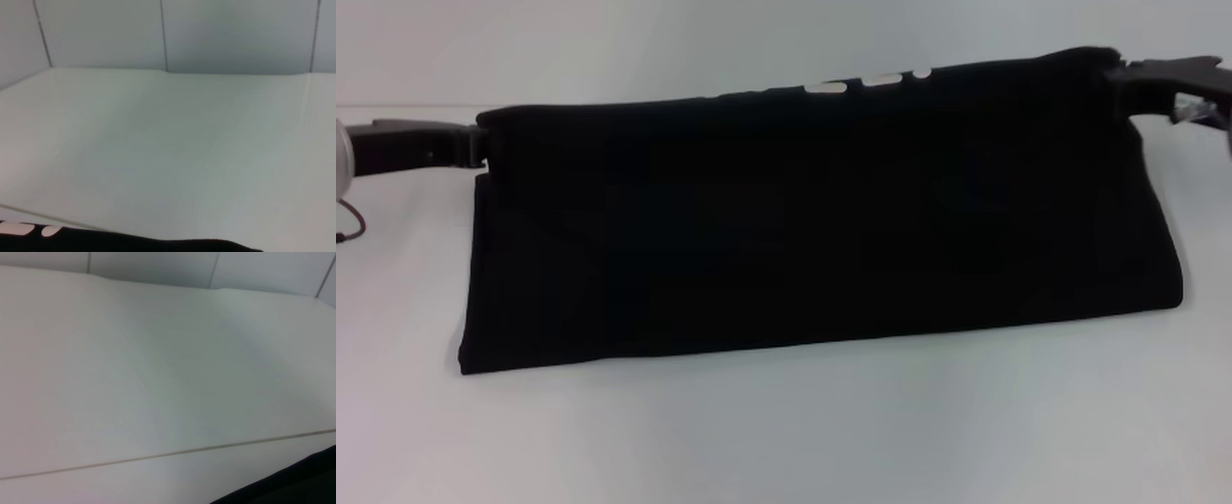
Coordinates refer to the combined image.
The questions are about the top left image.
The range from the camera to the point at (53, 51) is 0.991 m.
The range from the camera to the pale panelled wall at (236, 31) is 0.781 m.
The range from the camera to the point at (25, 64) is 0.949 m.
